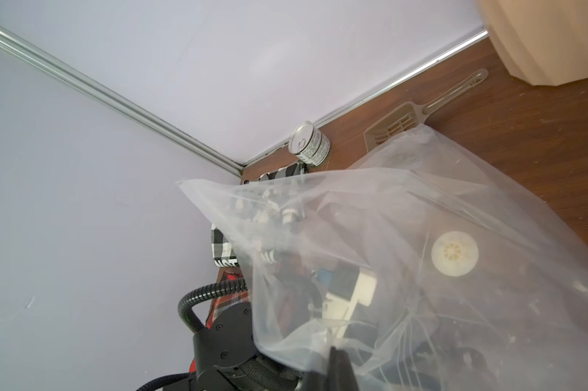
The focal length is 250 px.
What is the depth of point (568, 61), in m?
0.294
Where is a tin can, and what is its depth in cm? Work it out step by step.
Pixel: (309, 143)
Edge pixels: (294, 132), (326, 156)
Apparent span = √((326 − 294)² + (156 − 132)²) = 40 px
Physical span ≈ 9.8 cm
Distance from the camera = focal length × physical span / apparent span = 250 × 9.8 / 40 = 61.2 cm
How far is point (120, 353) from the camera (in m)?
0.642
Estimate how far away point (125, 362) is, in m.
0.647
